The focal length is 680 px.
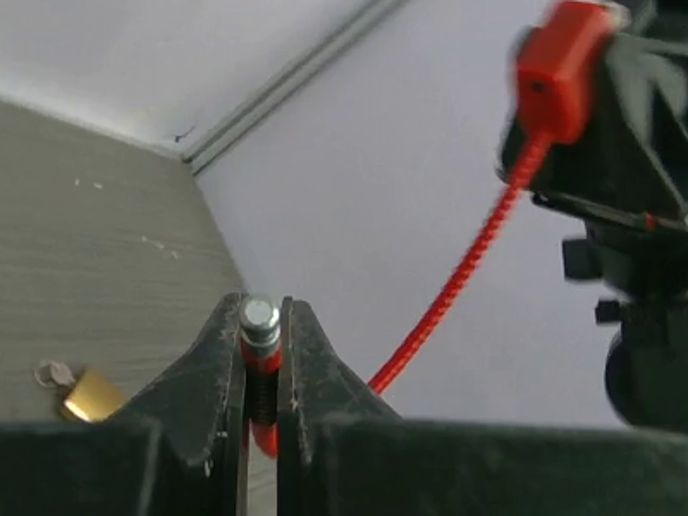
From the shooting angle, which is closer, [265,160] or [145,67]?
[145,67]

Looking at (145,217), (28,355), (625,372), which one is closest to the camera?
(625,372)

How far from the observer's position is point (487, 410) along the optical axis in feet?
2.43

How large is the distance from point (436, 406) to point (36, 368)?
446 millimetres

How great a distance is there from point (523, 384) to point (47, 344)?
47.9cm

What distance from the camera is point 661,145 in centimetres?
25.3

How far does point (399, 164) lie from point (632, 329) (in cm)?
48.5

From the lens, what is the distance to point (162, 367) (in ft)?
1.94

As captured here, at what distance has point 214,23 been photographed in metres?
0.72

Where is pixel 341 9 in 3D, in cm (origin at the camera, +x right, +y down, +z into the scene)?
(-0.4, -30.0, 80.8)

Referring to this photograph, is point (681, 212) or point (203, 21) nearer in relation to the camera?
point (681, 212)

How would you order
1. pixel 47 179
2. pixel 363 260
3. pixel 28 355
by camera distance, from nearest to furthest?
pixel 28 355, pixel 47 179, pixel 363 260

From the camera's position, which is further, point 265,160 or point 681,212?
point 265,160

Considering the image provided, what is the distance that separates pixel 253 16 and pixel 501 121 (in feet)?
0.99

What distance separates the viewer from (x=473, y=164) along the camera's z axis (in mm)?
775

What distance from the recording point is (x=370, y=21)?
0.83 metres

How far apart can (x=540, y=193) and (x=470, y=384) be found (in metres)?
0.49

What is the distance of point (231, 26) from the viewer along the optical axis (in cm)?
74.0

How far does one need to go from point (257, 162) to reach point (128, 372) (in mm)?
412

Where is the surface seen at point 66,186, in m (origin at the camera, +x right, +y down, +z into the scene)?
(-0.265, -0.068, 0.618)

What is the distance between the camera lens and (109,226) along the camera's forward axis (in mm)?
641

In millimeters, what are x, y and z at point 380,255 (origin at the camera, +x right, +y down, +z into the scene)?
(42, -4, 807)

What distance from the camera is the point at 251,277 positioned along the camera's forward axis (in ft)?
2.77
